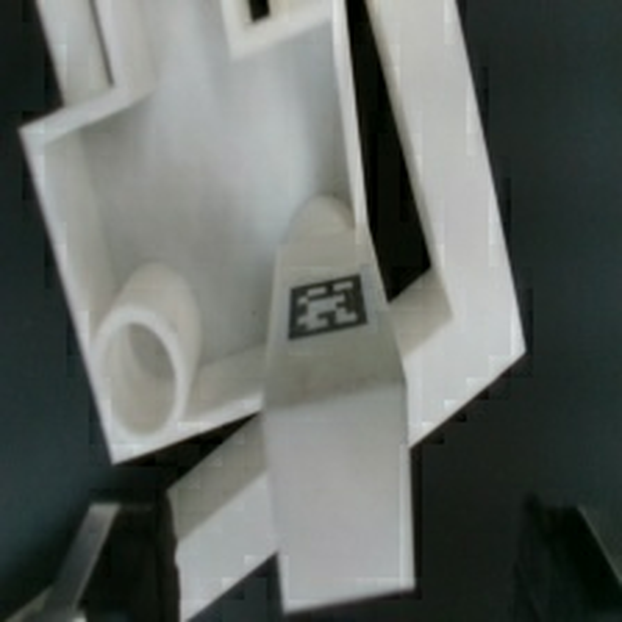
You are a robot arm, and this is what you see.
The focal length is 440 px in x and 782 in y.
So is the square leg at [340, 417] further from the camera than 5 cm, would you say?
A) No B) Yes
B) Yes
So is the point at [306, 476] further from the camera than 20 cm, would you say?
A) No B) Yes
A) No
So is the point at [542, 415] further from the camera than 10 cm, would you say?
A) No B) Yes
B) Yes
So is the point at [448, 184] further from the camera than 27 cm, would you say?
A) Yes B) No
B) No
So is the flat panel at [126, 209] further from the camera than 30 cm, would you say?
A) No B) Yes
A) No
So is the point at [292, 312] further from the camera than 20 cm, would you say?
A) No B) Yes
A) No
